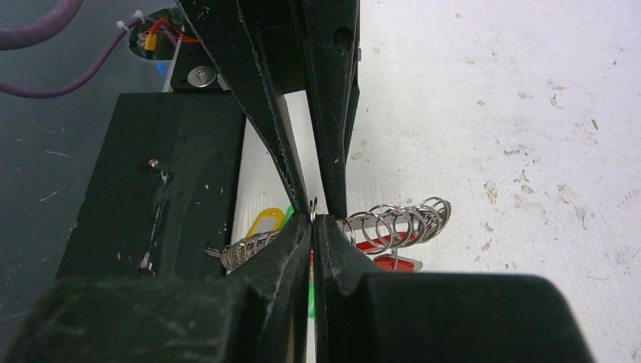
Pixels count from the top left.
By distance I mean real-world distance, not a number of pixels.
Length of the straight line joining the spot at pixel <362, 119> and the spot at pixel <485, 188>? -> 5.1 inches.
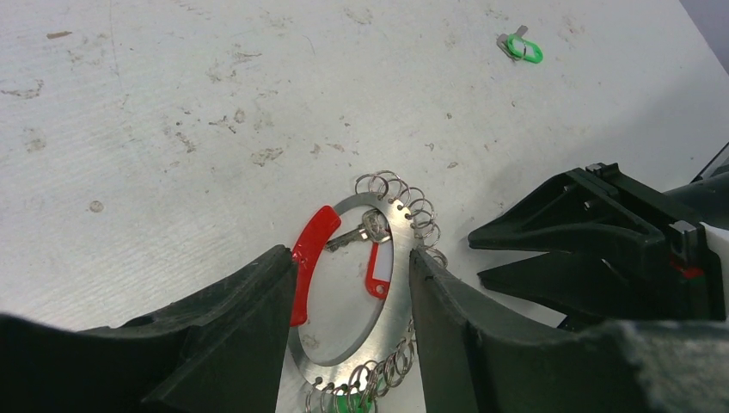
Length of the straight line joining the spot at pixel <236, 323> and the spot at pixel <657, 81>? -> 22.2 inches.
